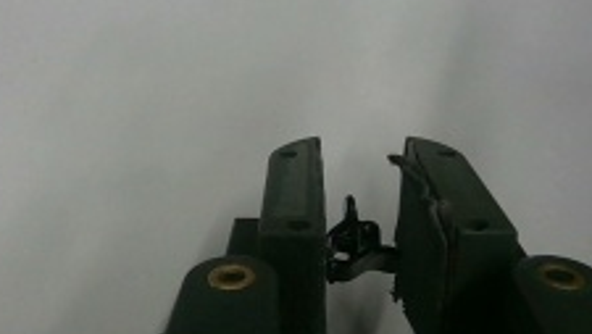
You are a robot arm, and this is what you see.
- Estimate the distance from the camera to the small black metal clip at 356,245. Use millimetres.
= 90
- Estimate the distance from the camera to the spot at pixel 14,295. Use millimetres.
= 127
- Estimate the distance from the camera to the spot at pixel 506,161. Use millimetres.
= 143
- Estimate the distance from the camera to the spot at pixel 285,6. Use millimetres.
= 169
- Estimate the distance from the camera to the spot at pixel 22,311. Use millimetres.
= 125
